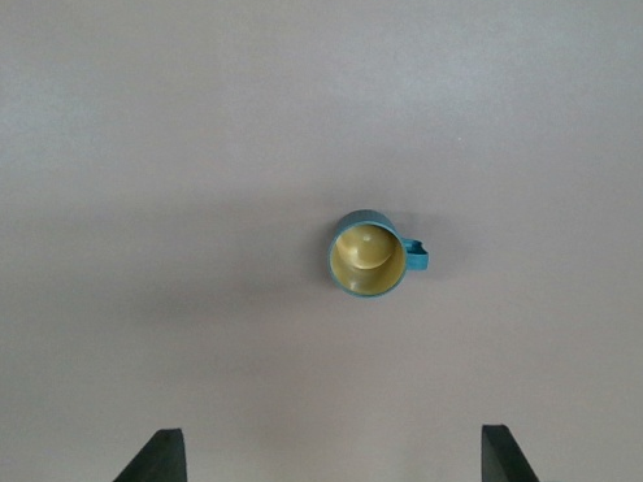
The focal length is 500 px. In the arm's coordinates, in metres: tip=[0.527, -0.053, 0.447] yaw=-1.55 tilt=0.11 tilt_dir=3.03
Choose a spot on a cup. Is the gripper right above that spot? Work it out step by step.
Cup: pixel (370, 257)
Going straight down, the gripper lands at: (358, 224)
Gap right in the picture ≈ 0.013 m
Gap up in the picture ≈ -0.046 m
Picture right, in the arm's axes = (cos(yaw), sin(yaw)) = (cos(-1.55), sin(-1.55)) = (0.021, -1.000)
Picture up, in the arm's axes = (-sin(yaw), cos(yaw)) = (1.000, 0.021)
Move = gap right × picture right + gap up × picture up = 0.013 × (0.021, -1.000) + (-0.046) × (1.000, 0.021) = (-0.046, -0.014) m
Goal = tip + move = (0.527, -0.053) + (-0.046, -0.014) = (0.481, -0.067) m
Distance to move = √((-0.046)² + (-0.014)²) = 0.048 m
Lined up (within 0.02 m)? 0.048 ≥ 0.02, so no
